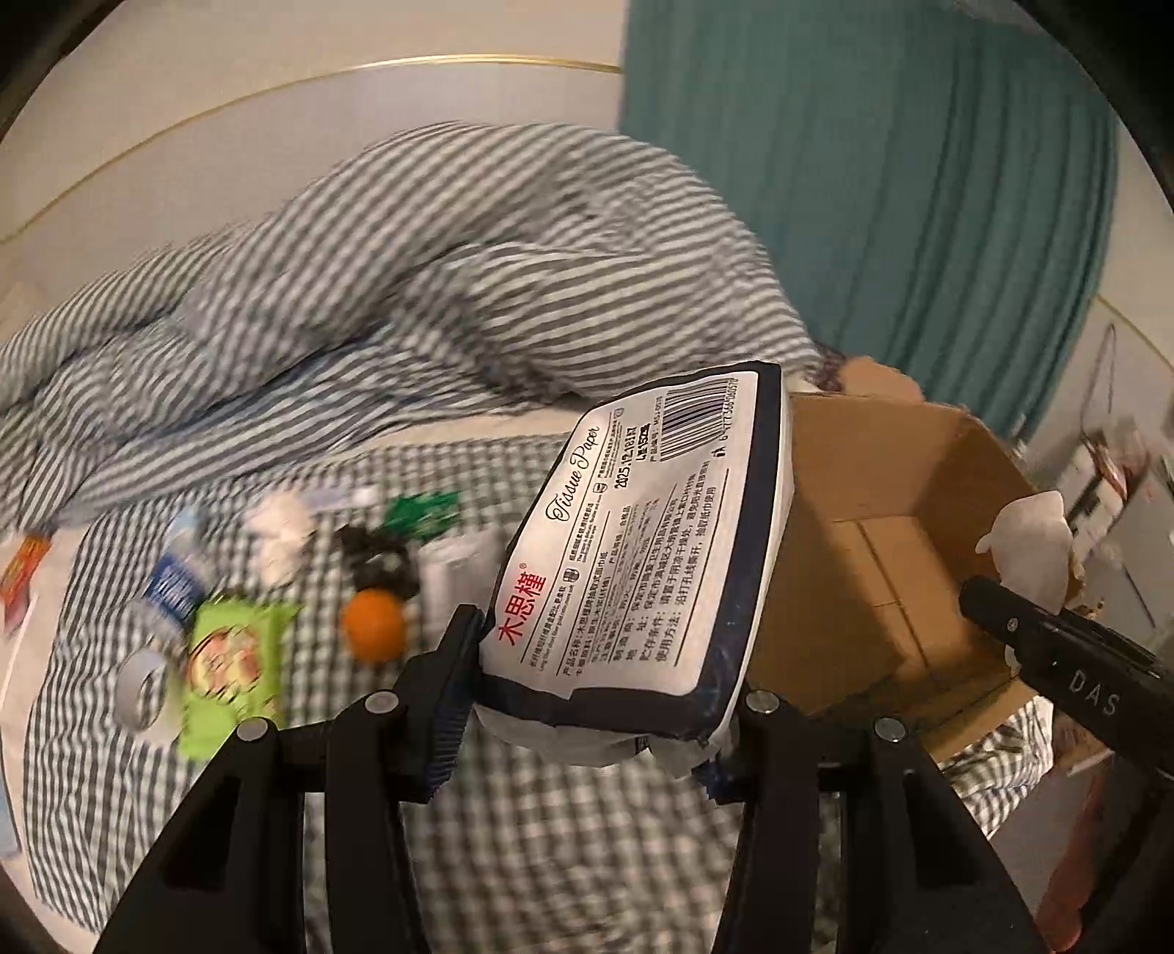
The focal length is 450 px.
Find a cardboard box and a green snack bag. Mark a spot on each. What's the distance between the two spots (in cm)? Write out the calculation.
Cardboard box: at (866, 634), depth ≈ 18.2 cm
Green snack bag: at (422, 518), depth ≈ 38.0 cm
Difference across the image ≈ 27.9 cm
Depth difference = 38.0 − 18.2 = 19.8 cm
Straight-line distance = √(difference across the image² + depth difference²) = √(27.9² + 19.8²) = 34.2 cm
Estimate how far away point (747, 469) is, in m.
0.092
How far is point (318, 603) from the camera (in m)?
0.336
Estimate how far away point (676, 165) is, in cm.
49.2
